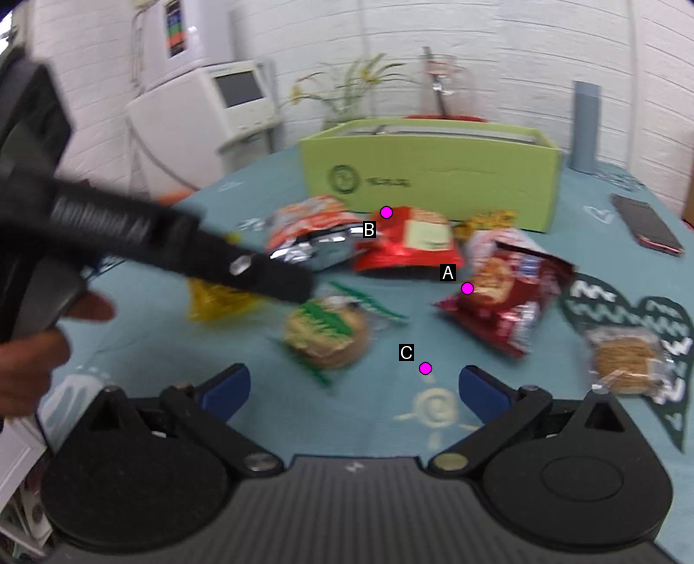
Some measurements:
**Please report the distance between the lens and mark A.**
20.0 cm

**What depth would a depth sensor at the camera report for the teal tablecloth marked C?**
18.0 cm

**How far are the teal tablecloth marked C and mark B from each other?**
15.6 cm

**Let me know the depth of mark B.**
28.7 cm

